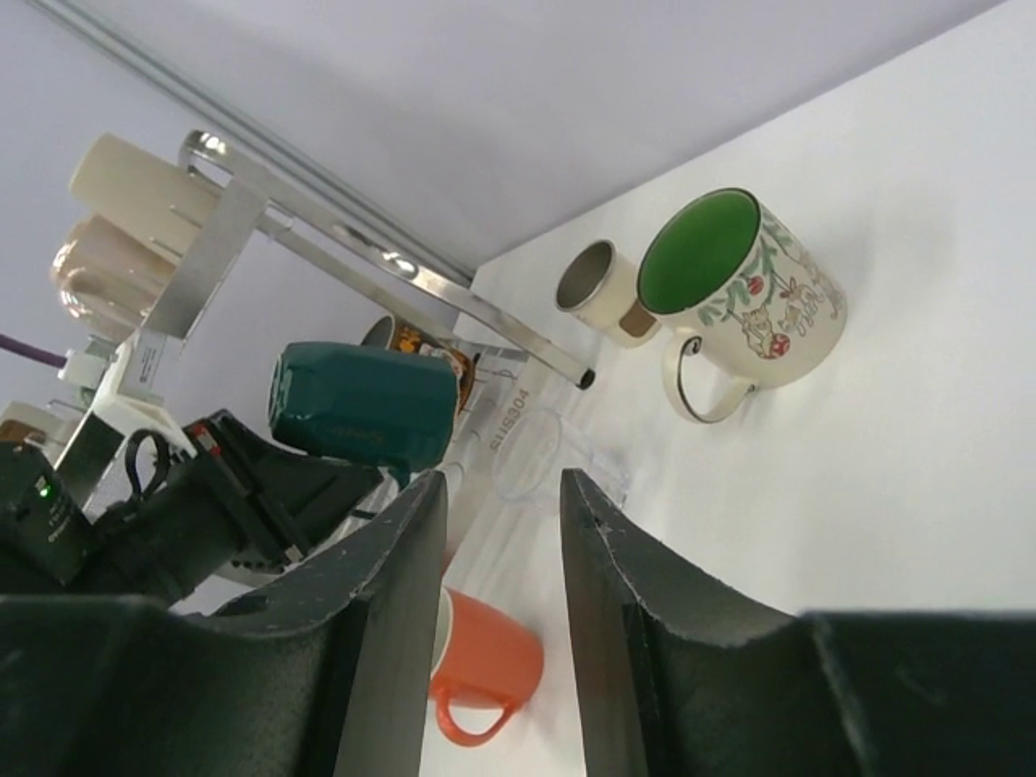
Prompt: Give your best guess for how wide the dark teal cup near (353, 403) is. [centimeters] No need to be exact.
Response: 8 centimeters.

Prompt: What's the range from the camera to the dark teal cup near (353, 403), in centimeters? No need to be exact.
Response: 41 centimeters.

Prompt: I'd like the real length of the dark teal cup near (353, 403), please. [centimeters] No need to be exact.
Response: 12 centimeters.

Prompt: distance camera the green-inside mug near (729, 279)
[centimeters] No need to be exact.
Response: 39 centimeters.

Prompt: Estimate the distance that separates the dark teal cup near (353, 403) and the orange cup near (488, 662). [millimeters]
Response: 220 millimeters.

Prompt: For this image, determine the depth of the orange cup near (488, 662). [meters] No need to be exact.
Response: 0.47 meters.

